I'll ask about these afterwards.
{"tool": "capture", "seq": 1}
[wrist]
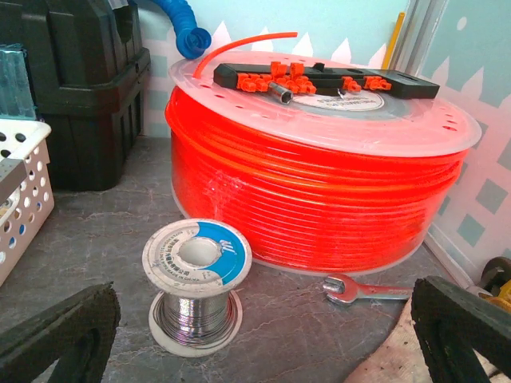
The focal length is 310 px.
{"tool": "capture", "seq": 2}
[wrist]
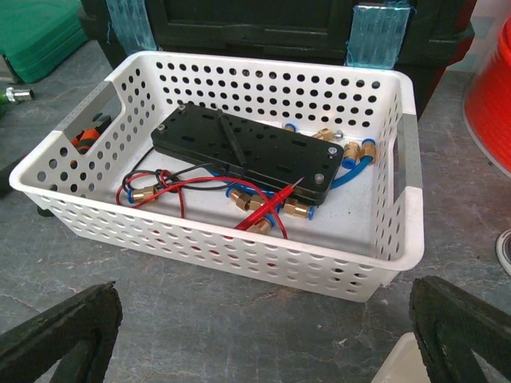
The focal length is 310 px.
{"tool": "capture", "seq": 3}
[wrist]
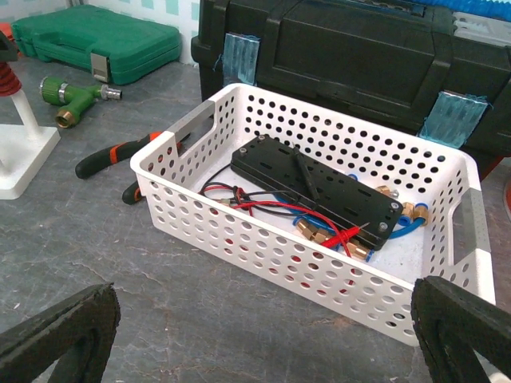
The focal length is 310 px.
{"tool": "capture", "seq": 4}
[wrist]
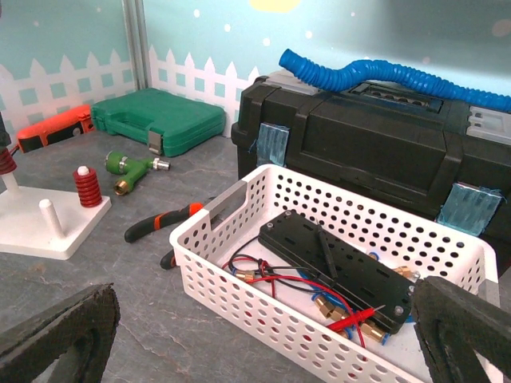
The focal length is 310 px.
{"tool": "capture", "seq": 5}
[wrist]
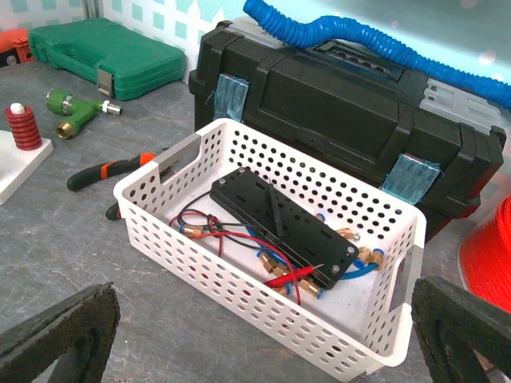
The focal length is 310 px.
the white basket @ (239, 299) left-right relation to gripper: left
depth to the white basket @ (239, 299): 29 centimetres
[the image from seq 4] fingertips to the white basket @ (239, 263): 30 centimetres
